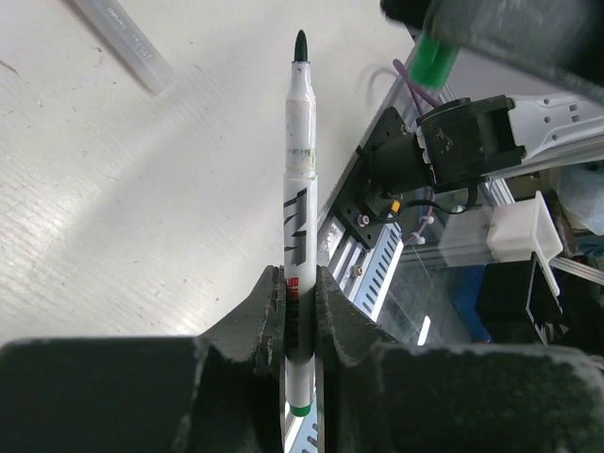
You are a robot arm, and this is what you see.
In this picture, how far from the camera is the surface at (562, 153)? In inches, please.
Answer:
It's roughly 23.4 in from the lens.
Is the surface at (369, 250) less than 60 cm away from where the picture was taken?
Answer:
yes
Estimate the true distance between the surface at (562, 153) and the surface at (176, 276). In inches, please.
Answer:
~24.8 in
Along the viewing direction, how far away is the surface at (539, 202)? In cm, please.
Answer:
63.2 cm from the camera.
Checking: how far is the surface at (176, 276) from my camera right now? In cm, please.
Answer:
About 25.6 cm.
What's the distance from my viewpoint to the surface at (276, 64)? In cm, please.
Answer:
It's about 35.5 cm away.
